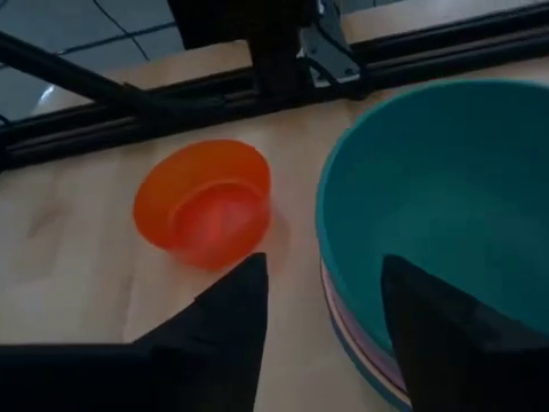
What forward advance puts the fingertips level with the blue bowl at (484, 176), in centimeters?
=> approximately 10.3 centimetres
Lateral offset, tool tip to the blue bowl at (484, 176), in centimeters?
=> right: 10.0 centimetres
